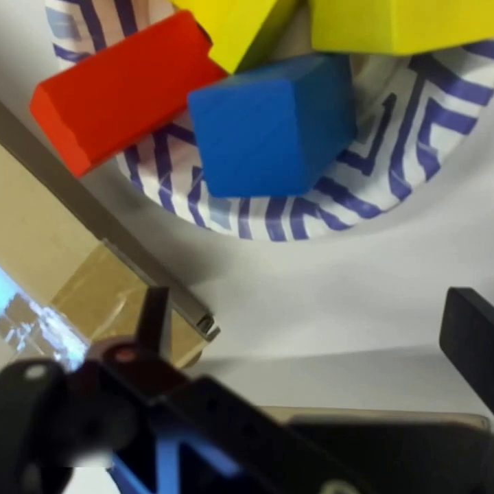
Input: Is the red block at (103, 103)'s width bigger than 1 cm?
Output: yes
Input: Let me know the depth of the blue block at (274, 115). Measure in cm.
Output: Depth: 12.1 cm.
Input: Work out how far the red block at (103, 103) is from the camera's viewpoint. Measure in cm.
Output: I'd say 15.4 cm.
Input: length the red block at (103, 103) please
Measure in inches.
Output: close to 2.4 in
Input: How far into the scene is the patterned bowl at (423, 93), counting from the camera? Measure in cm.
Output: 14.5 cm or so.
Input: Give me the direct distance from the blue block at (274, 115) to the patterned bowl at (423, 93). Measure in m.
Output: It's about 0.053 m.
